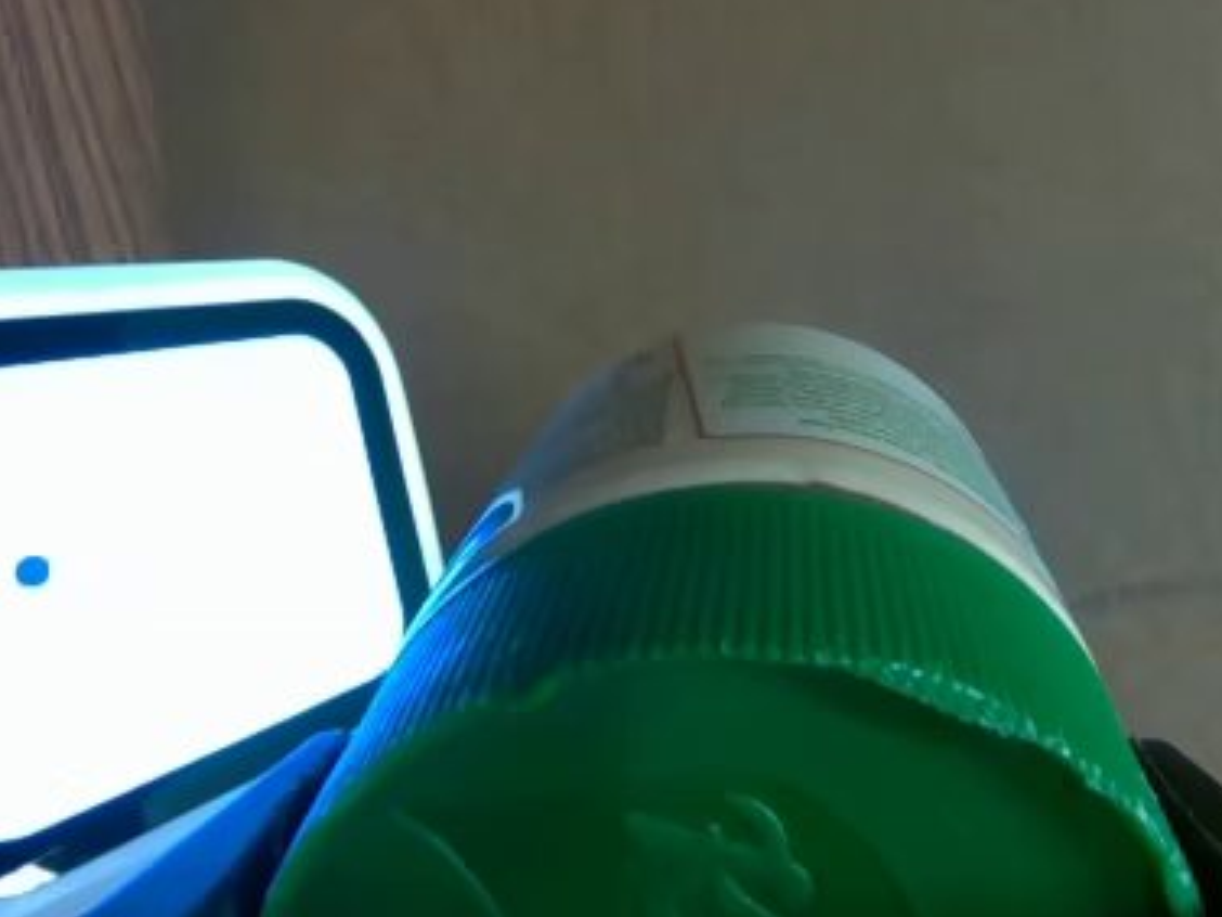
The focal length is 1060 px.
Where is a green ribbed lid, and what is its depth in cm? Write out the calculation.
Position in the image: (736, 769)
Opposite edges: (355, 739), (1126, 739)
Apparent size = 1126 - 355 = 771 px
Actual size ≈ 5.2 cm
Distance from the camera = focal length * actual size / apparent size = 1060 * 5.2 / 771 = 7.1 cm
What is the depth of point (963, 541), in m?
0.09
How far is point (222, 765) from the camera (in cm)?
15.6
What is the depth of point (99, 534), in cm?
14.7
